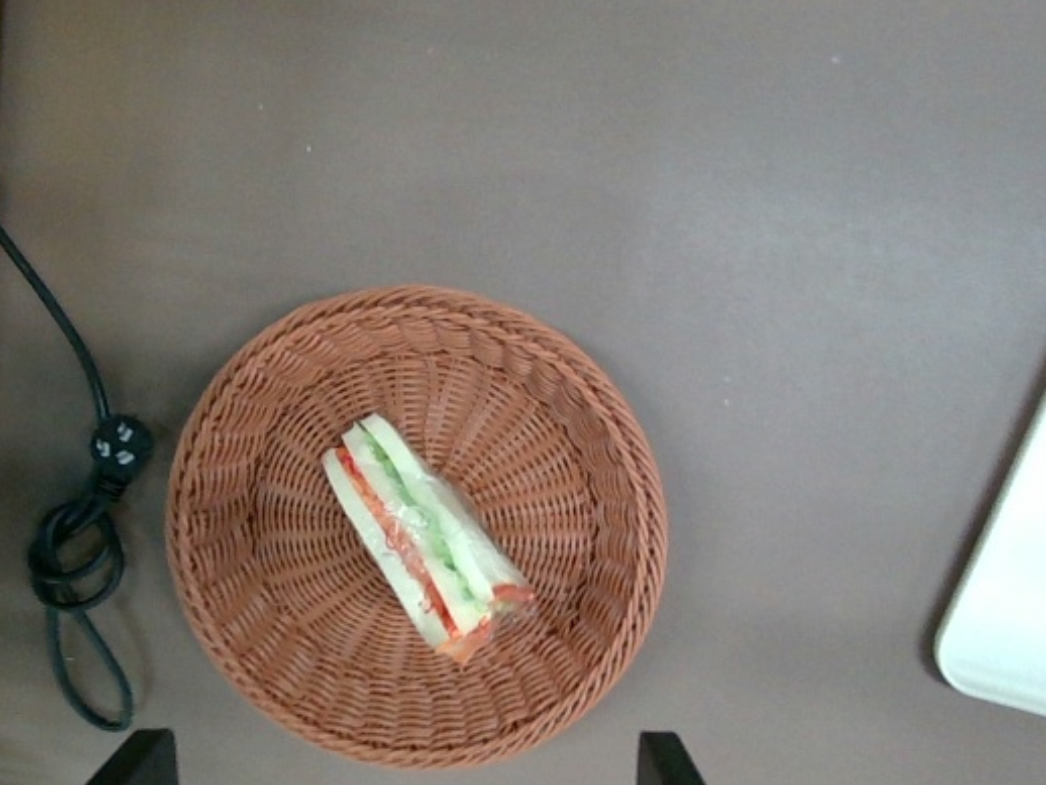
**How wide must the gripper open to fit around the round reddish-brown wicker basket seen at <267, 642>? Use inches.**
11.4 inches

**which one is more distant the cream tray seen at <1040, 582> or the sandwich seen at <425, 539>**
the cream tray

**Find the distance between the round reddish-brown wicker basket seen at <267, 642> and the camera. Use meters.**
0.503 meters

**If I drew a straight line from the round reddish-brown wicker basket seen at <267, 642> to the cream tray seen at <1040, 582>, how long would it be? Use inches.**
19.4 inches

